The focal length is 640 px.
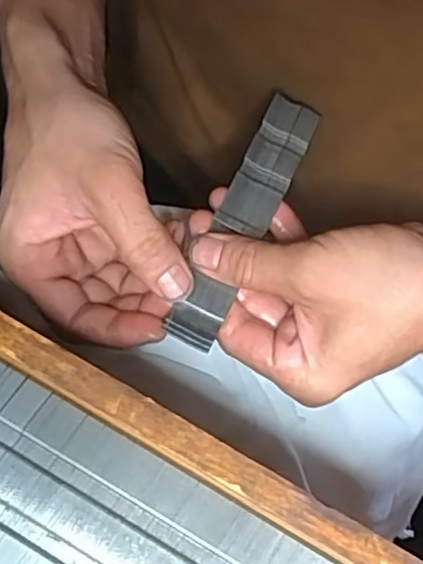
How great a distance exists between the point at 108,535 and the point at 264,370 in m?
0.105

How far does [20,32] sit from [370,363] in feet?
0.731

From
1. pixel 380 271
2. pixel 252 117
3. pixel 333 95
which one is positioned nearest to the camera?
pixel 380 271

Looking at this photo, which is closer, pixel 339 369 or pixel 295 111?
pixel 339 369

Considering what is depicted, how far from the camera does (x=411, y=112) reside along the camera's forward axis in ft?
0.989

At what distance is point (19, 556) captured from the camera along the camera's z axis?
223 millimetres

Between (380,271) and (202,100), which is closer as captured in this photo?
(380,271)

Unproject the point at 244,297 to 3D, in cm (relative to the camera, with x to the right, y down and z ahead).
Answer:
(1.6, 0.8, 31.6)

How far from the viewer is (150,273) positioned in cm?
29.7

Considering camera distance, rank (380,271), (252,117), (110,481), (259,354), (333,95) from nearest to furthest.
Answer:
(110,481), (380,271), (259,354), (333,95), (252,117)

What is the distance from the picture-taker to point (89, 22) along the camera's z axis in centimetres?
34.9

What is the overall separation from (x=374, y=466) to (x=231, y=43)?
0.272 metres

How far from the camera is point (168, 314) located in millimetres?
312

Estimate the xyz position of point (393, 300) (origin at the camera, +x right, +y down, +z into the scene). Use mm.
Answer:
(76, 8, 266)

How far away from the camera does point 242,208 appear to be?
1.064 ft

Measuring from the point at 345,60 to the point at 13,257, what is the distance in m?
0.179

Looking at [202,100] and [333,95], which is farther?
[202,100]

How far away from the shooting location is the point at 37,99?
0.295 m

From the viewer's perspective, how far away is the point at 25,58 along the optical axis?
309mm

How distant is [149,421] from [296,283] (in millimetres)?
95

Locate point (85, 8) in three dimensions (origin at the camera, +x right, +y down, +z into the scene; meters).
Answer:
(-0.065, -0.142, 0.351)

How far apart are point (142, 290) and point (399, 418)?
0.666 ft

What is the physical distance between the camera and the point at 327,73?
32.2 centimetres
